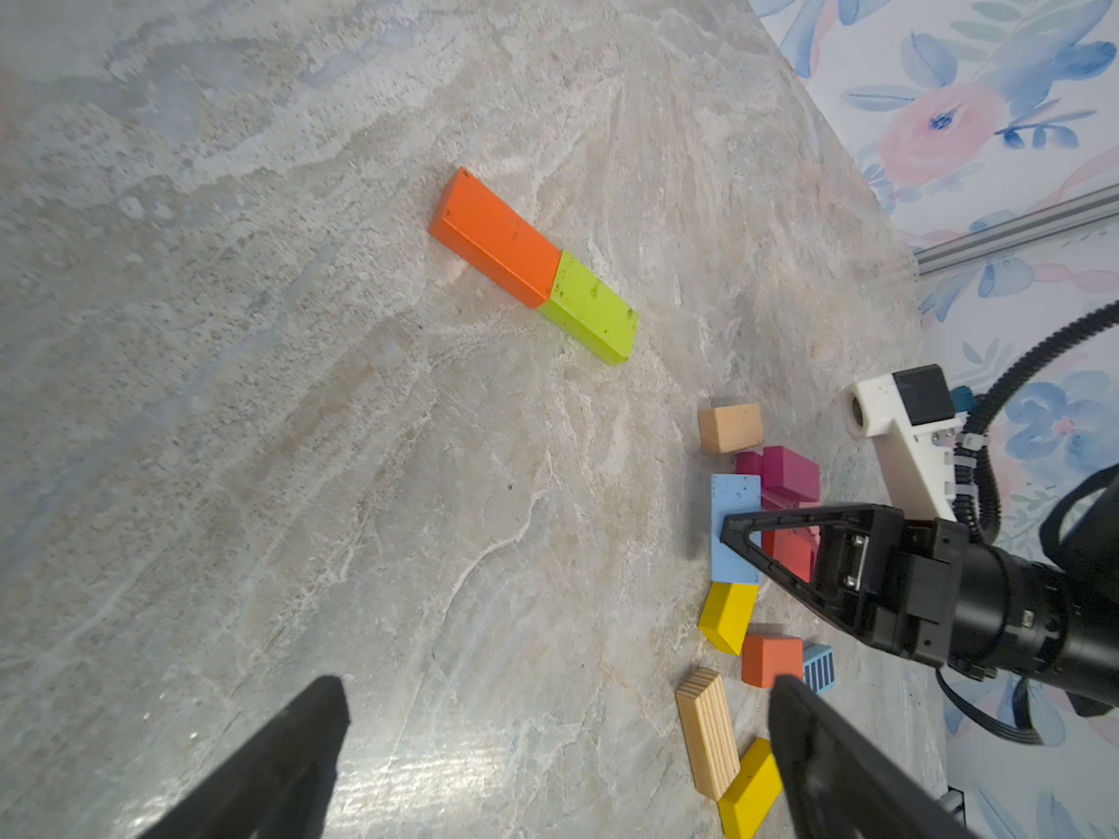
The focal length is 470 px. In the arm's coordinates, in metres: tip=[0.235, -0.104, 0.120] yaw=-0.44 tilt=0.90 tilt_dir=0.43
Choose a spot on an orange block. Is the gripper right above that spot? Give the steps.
Orange block: at (478, 225)
Going straight down, the gripper lands at: (376, 610)
Offset right in the image: about 0.030 m
Offset up in the image: about 0.153 m
Image right, in the arm's axes = (cos(yaw), sin(yaw)) = (cos(-0.44), sin(-0.44)) = (0.905, -0.426)
Image up, in the arm's axes = (-sin(yaw), cos(yaw)) = (0.426, 0.905)
Move = offset right * image right + offset up * image up = 0.030 * (0.905, -0.426) + 0.153 * (0.426, 0.905) = (0.092, 0.126) m
New position = tip + move = (0.235, -0.104) + (0.092, 0.126) = (0.327, 0.022) m
Distance to move = sqrt(0.092^2 + 0.126^2) = 0.156 m
Lined up (within 0.02 m)? 0.156 >= 0.02, so no
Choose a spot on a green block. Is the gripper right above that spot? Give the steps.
Green block: at (585, 307)
Going straight down, the gripper lands at: (376, 610)
Offset right in the image: about 0.094 m
Offset up in the image: about 0.134 m
Image right, in the arm's axes = (cos(yaw), sin(yaw)) = (cos(-0.44), sin(-0.44)) = (0.905, -0.426)
Image up, in the arm's axes = (-sin(yaw), cos(yaw)) = (0.426, 0.905)
Move = offset right * image right + offset up * image up = 0.094 * (0.905, -0.426) + 0.134 * (0.426, 0.905) = (0.142, 0.081) m
New position = tip + move = (0.235, -0.104) + (0.142, 0.081) = (0.377, -0.023) m
Distance to move = sqrt(0.142^2 + 0.081^2) = 0.163 m
Lined up (within 0.02 m)? 0.163 >= 0.02, so no
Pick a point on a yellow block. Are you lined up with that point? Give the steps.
Yellow block: at (725, 619)
Going straight down, the gripper lands at: (376, 610)
Offset right in the image: about 0.214 m
Offset up in the image: about -0.028 m
Image right, in the arm's axes = (cos(yaw), sin(yaw)) = (cos(-0.44), sin(-0.44)) = (0.905, -0.426)
Image up, in the arm's axes = (-sin(yaw), cos(yaw)) = (0.426, 0.905)
Move = offset right * image right + offset up * image up = 0.214 * (0.905, -0.426) + (-0.028) * (0.426, 0.905) = (0.182, -0.117) m
New position = tip + move = (0.235, -0.104) + (0.182, -0.117) = (0.417, -0.221) m
Distance to move = sqrt(0.182^2 + (-0.117)^2) = 0.216 m
Lined up (within 0.02 m)? 0.216 >= 0.02, so no
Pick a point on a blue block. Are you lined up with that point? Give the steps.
Blue block: at (734, 496)
Going straight down, the gripper lands at: (376, 610)
Offset right in the image: about 0.218 m
Offset up in the image: about 0.043 m
Image right, in the arm's axes = (cos(yaw), sin(yaw)) = (cos(-0.44), sin(-0.44)) = (0.905, -0.426)
Image up, in the arm's axes = (-sin(yaw), cos(yaw)) = (0.426, 0.905)
Move = offset right * image right + offset up * image up = 0.218 * (0.905, -0.426) + 0.043 * (0.426, 0.905) = (0.216, -0.054) m
New position = tip + move = (0.235, -0.104) + (0.216, -0.054) = (0.451, -0.158) m
Distance to move = sqrt(0.216^2 + (-0.054)^2) = 0.223 m
Lined up (within 0.02 m)? 0.223 >= 0.02, so no
